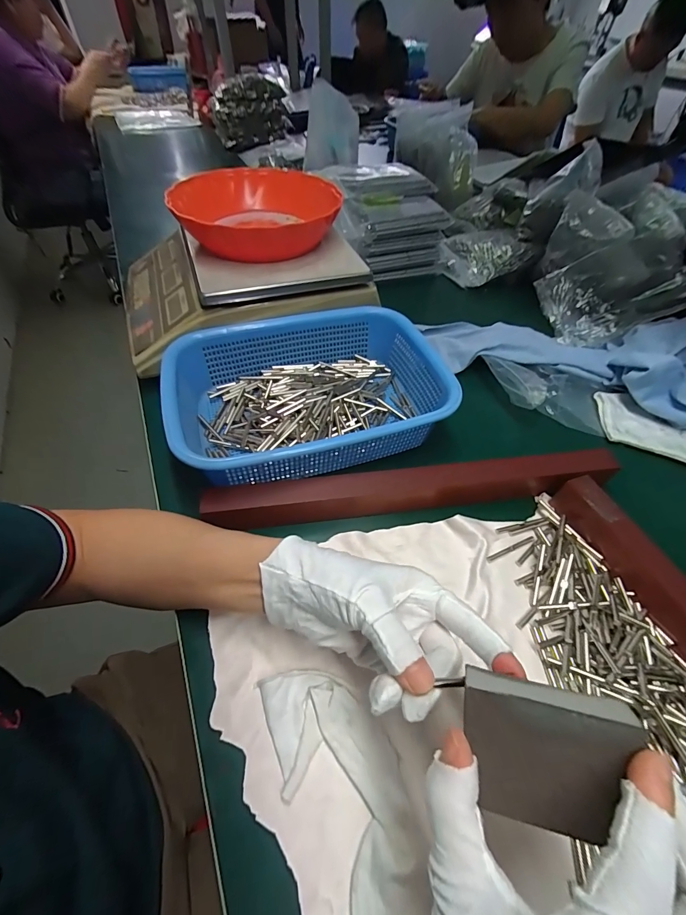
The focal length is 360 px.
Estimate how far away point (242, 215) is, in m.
0.44
